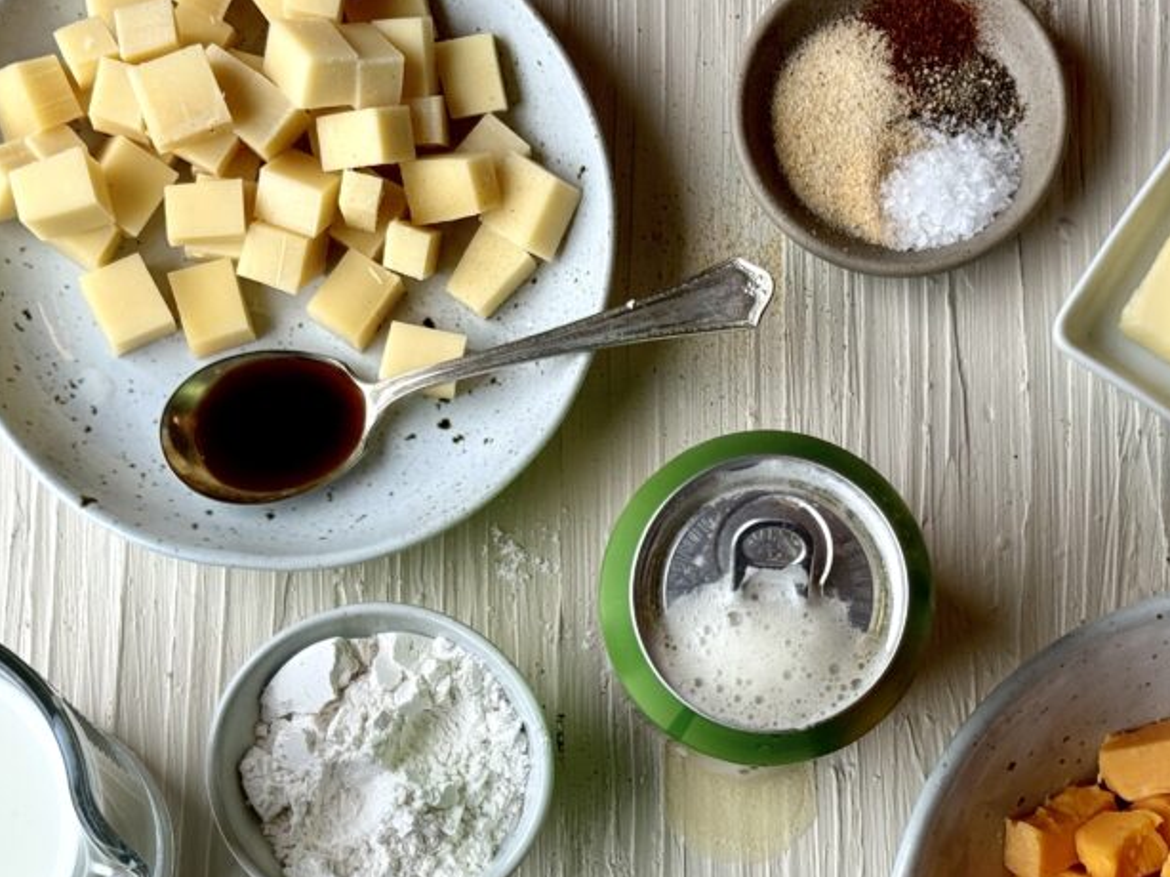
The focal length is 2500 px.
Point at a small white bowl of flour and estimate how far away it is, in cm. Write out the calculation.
Pixel: (380, 767)
Edge pixels: (212, 771), (551, 767)
Size in pixels = √((551 − 212)² + (771 − 767)²) = 339 px
Actual size ≈ 8.1 cm
Depth = focal length × actual size ÷ size in pixels = 2500 × 8.1 ÷ 339 = 59.7 cm
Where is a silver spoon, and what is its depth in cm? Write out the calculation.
Pixel: (343, 410)
Edge pixels: (162, 452), (766, 288)
Size in pixels = √((766 − 162)² + (452 − 288)²) = 626 px
Actual size ≈ 15.5 cm
Depth = focal length × actual size ÷ size in pixels = 2500 × 15.5 ÷ 626 = 61.9 cm
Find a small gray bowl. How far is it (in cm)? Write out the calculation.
Pixel: (244, 727)
Edge pixels: (210, 759), (553, 771)
Size in pixels = √((553 − 210)² + (771 − 759)²) = 343 px
Actual size ≈ 8.2 cm
Depth = focal length × actual size ÷ size in pixels = 2500 × 8.2 ÷ 343 = 59.8 cm
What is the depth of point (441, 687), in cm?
59.6
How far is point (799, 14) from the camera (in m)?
0.625
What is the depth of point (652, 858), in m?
0.619
